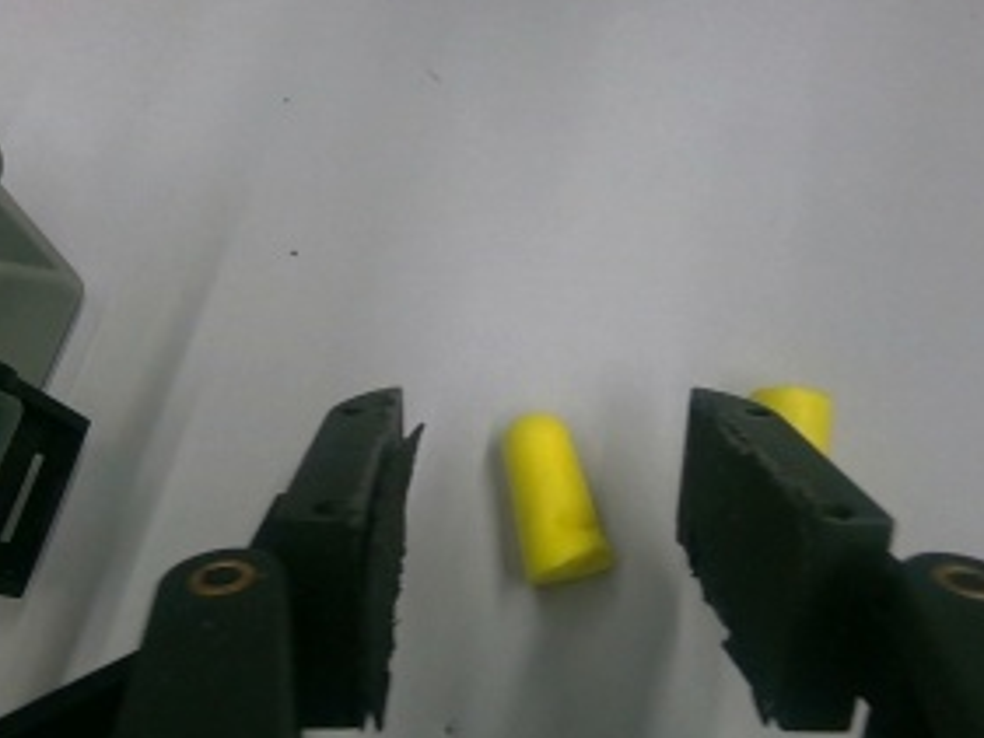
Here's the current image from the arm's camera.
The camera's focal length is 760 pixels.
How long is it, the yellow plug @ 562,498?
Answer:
25 mm
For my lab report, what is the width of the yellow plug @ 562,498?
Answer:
11 mm
